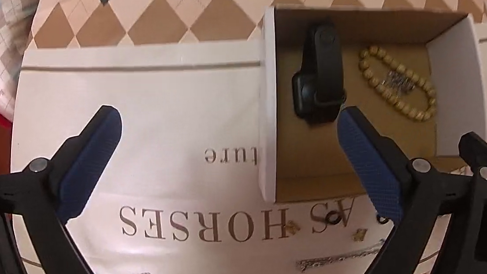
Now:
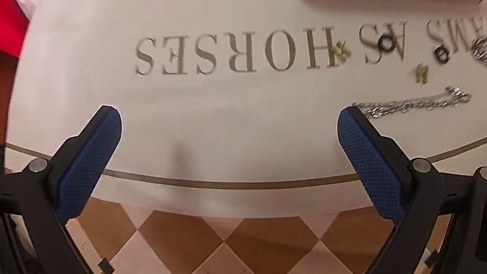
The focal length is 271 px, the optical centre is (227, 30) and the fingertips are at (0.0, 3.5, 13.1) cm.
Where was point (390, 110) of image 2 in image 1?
[326, 262]
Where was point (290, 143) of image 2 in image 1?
out of view
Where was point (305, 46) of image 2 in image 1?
[262, 223]
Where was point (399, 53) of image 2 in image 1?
[343, 222]
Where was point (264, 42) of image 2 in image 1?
[228, 220]
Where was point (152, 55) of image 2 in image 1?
[134, 221]
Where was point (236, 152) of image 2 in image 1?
out of view
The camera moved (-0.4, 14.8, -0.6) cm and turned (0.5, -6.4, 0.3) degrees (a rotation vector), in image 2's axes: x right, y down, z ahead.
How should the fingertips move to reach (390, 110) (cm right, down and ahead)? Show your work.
Same point in image 1: (326, 262)
Lens distortion: too large to triangulate
Estimated depth: about 15.0 cm
Right of the camera: about 10.8 cm
Down from the camera: about 5.3 cm
From the fingertips = (right, down, depth) - fingertips = (10.8, 5.3, 15.0) - (0.0, 3.5, 13.1) = (10.8, 1.8, 1.9) cm
Between the fingers? no
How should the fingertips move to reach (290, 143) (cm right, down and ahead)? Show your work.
Same point in image 1: out of view, so can't triangulate
Estimated depth: about 15.5 cm
Right of the camera: about 3.9 cm
Down from the camera: about 7.1 cm
From the fingertips = (right, down, depth) - fingertips = (3.9, 7.1, 15.5) - (0.0, 3.5, 13.1) = (3.9, 3.6, 2.4) cm
Between the fingers? no
